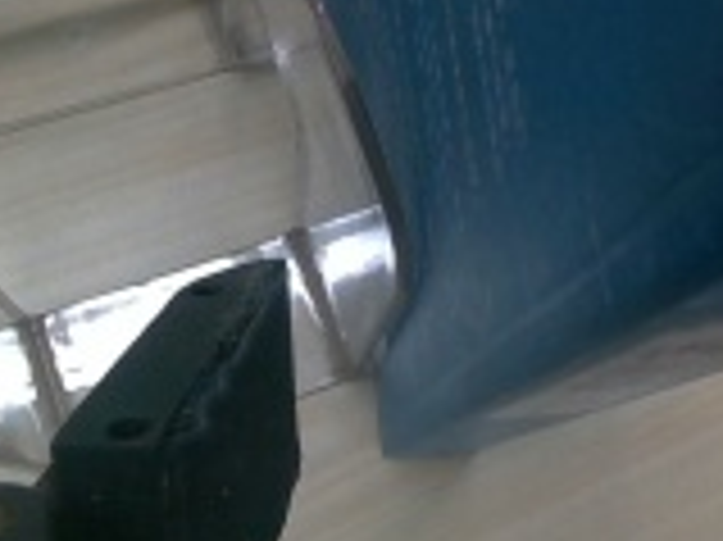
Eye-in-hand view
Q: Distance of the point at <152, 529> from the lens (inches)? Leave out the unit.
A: 2.9
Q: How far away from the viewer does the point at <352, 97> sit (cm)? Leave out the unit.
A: 17.2
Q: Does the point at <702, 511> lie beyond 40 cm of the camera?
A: Nope
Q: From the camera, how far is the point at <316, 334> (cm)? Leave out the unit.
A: 28.4
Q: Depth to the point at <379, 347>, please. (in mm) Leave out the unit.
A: 239
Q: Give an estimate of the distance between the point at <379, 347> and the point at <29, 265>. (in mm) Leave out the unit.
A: 107
